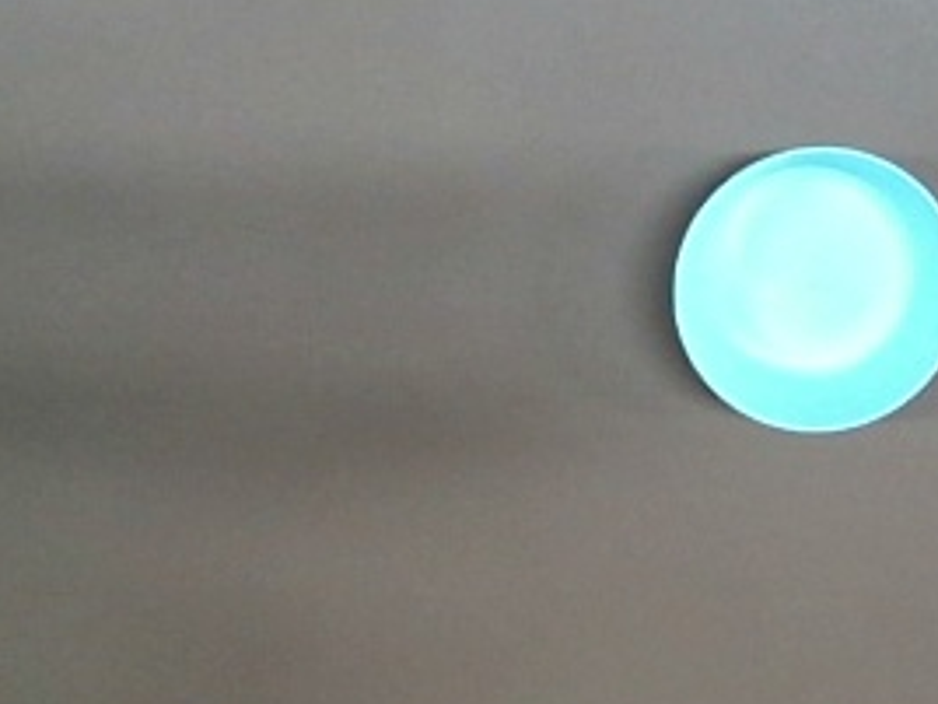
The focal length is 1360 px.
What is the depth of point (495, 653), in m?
0.633
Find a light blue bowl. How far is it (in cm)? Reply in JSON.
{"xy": [824, 274], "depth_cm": 58.6}
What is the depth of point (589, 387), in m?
0.605
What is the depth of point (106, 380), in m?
0.607
